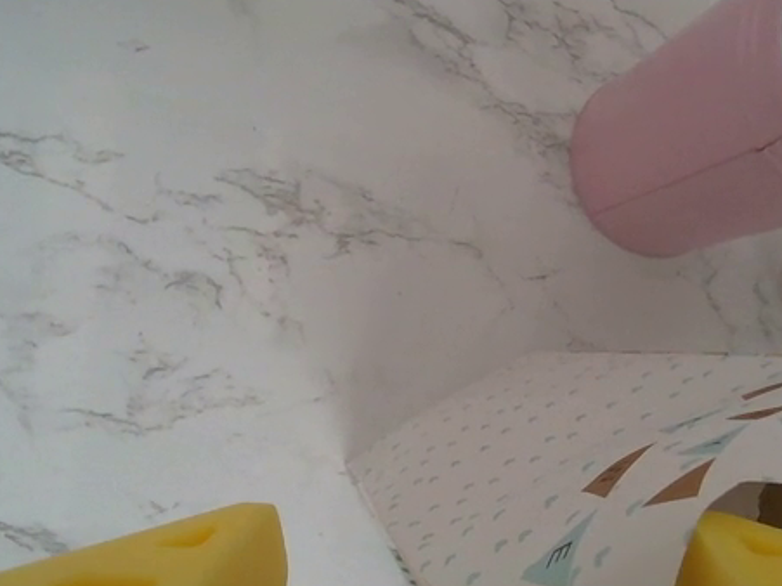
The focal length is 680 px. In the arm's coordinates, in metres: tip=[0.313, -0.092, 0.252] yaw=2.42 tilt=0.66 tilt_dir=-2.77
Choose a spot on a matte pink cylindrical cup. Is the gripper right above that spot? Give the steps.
Matte pink cylindrical cup: pixel (696, 153)
Where the gripper would land: (313, 424)
Offset right in the picture: about 0.139 m
Offset up in the picture: about 0.116 m
Picture right, in the arm's axes = (cos(yaw), sin(yaw)) = (cos(2.42), sin(2.42)) = (-0.751, 0.661)
Picture up, in the arm's axes = (-sin(yaw), cos(yaw)) = (-0.661, -0.751)
Move = offset right * picture right + offset up * picture up = 0.139 * (-0.751, 0.661) + 0.116 * (-0.661, -0.751) = (-0.181, 0.005) m
Target = tip + move = (0.313, -0.092) + (-0.181, 0.005) = (0.132, -0.087) m
Distance to move = sqrt((-0.181)^2 + 0.005^2) = 0.181 m
Lined up (within 0.02 m)? 0.181 >= 0.02, so no
